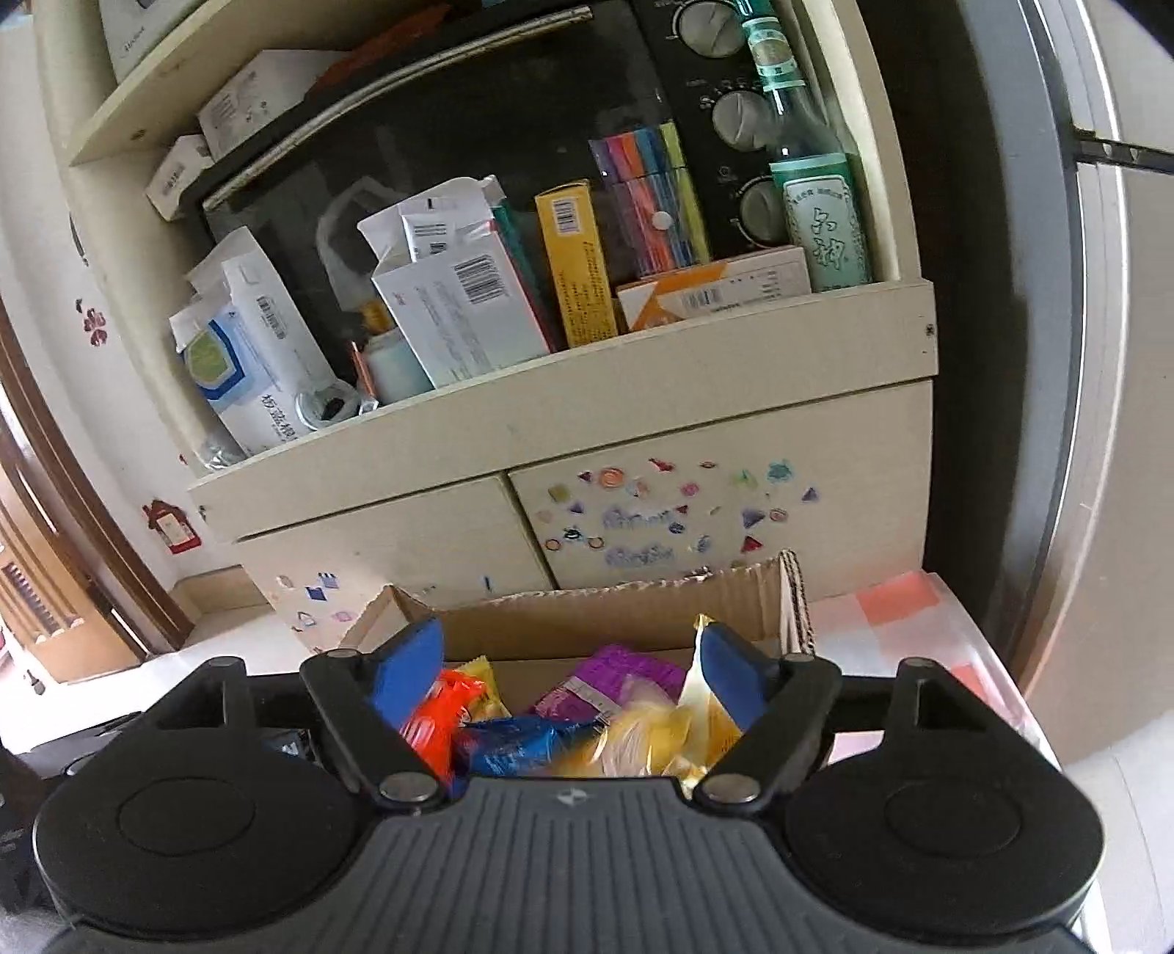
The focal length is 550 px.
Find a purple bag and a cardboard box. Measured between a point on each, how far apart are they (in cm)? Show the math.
Purple bag: pixel (588, 697), depth ≈ 29.2 cm
Cardboard box: pixel (748, 282), depth ≈ 28.2 cm
Offset across the image ≈ 25.0 cm
Depth offset = 29.2 - 28.2 = 1.0 cm
Total distance = √(offset across the image² + depth offset²) = √(25.0² + 1.0²) = 25.0 cm
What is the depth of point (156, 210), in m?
0.320
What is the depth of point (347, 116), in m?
0.283
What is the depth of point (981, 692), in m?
0.239
